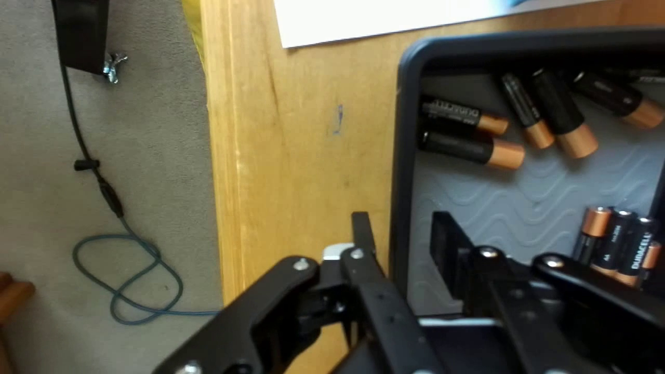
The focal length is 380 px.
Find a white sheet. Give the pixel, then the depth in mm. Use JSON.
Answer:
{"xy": [363, 21], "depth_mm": 167}

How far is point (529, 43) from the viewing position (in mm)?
130

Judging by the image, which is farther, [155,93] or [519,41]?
[155,93]

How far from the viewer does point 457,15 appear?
16.9 cm

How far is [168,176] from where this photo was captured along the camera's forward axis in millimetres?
1002

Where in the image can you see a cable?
(130, 236)

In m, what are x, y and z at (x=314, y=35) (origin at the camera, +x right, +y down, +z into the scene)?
(-0.009, -0.068, 0.168)

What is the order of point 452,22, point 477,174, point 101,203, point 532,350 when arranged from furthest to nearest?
point 101,203
point 477,174
point 452,22
point 532,350

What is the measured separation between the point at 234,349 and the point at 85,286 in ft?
4.17

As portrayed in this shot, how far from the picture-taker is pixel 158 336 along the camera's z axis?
1.20m

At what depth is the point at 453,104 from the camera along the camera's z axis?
0.18m

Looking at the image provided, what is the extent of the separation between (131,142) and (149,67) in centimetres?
19.5

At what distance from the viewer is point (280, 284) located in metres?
0.11

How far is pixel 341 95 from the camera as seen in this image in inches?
7.06

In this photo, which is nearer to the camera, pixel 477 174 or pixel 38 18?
pixel 477 174

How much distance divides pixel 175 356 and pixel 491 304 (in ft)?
0.25

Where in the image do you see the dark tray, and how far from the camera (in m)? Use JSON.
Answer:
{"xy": [406, 156], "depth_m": 0.144}

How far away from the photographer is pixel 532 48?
132 mm

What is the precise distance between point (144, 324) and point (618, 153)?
4.261ft

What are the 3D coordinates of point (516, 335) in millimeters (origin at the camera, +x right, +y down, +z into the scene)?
(39, 31, 82)
